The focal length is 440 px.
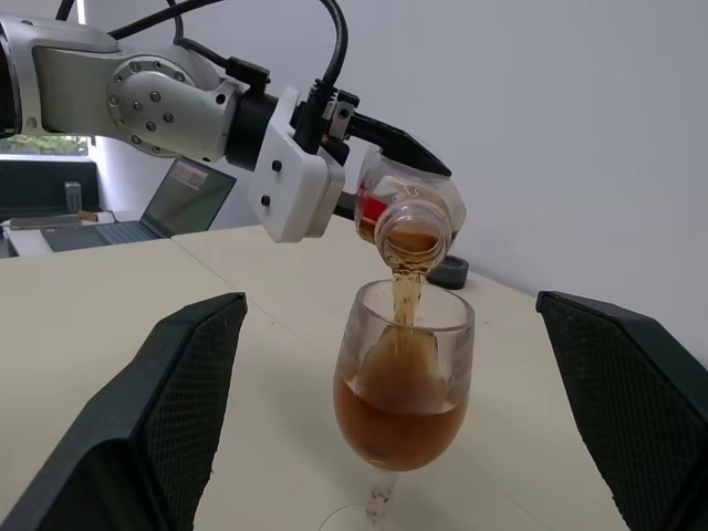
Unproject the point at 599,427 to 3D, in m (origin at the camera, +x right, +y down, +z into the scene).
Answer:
(0.045, 0.029, 0.078)

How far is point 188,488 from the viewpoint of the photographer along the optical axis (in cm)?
6.9

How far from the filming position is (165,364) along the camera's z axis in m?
0.07

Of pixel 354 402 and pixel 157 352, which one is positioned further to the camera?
pixel 354 402

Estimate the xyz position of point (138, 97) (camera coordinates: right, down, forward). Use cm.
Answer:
(-10.6, -8.5, 21.8)

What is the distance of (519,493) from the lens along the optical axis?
0.29 m

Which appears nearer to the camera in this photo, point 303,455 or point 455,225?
point 455,225

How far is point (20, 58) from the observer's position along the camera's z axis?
20.5 centimetres

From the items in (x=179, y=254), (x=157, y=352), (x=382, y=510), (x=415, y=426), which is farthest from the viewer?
(x=179, y=254)

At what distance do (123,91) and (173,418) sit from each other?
0.21m

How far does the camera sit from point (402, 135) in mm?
245

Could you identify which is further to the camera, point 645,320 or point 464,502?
point 464,502

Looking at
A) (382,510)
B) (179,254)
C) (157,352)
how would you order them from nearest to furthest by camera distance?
(157,352)
(382,510)
(179,254)

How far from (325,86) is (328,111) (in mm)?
15

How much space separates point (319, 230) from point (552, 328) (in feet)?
0.43

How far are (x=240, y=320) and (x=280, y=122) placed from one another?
0.14 meters

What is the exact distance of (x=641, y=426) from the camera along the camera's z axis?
0.223 feet

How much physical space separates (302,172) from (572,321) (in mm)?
131

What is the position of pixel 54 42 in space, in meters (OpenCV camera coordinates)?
(-0.145, -0.110, 0.212)

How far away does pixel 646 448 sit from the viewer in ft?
0.22

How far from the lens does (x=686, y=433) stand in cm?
6.0

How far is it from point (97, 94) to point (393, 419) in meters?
0.22

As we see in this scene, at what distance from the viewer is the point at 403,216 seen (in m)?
0.20
